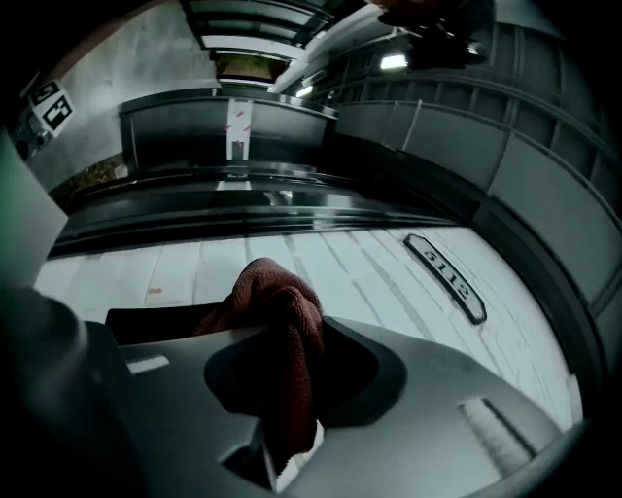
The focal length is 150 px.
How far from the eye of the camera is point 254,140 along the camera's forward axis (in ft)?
5.060

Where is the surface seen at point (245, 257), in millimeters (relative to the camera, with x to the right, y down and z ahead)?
(-87, 14, 187)

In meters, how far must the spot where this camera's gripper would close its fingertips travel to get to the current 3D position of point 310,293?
0.020

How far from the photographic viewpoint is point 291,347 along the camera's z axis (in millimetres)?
90

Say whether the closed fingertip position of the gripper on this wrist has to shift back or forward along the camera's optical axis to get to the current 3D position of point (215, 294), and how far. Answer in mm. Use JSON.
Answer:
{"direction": "forward", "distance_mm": 32}

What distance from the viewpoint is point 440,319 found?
173mm

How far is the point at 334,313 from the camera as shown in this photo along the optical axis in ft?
0.514

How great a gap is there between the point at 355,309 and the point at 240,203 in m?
0.220

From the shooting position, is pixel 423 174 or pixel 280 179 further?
pixel 423 174

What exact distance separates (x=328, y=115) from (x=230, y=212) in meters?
2.345

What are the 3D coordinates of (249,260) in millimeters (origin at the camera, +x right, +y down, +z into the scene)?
(-81, 17, 185)

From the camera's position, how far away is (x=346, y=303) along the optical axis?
0.169m

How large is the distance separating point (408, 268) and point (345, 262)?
137mm

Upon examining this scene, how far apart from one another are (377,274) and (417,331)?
10.1 centimetres

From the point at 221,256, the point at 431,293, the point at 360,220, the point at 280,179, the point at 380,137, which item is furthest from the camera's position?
the point at 380,137

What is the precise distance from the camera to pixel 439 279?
0.248 metres

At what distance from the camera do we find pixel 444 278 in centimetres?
24.2

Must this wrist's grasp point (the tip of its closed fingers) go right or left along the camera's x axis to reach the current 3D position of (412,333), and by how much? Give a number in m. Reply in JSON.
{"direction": "right", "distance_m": 0.139}

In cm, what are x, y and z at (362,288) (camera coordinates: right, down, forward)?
(7.3, 5.7, 19.3)

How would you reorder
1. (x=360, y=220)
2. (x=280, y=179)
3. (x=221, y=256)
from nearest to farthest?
(x=221, y=256) < (x=360, y=220) < (x=280, y=179)

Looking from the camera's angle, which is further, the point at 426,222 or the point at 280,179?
the point at 280,179

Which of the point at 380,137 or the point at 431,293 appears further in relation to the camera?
the point at 380,137

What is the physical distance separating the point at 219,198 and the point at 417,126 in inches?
82.38

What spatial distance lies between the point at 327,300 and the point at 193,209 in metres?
0.219

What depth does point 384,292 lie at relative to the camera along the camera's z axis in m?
0.196

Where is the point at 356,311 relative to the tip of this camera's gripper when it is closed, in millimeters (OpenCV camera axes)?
(61, 24, 56)

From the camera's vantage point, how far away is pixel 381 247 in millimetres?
284
